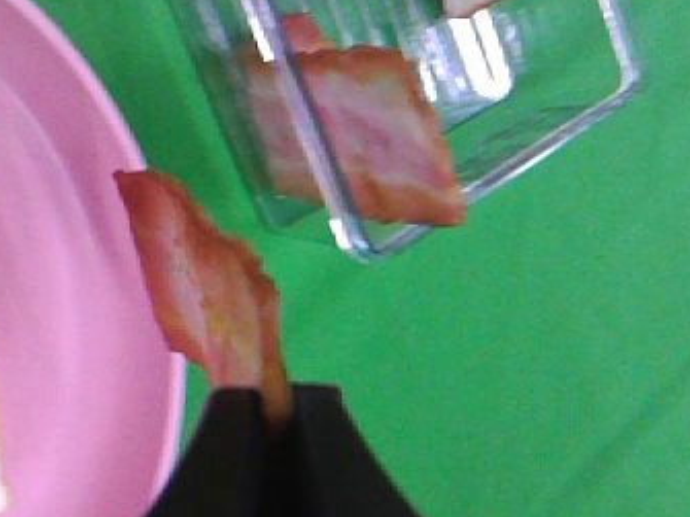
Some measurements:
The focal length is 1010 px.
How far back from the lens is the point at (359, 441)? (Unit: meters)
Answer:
0.104 meters
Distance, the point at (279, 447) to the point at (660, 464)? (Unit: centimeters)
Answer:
34.7 centimeters
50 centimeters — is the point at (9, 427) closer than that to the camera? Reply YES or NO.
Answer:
YES
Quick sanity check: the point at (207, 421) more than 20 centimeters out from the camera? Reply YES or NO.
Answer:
NO
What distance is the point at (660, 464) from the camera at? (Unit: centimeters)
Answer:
42.1 centimeters
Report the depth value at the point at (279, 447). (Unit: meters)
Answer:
0.105 meters
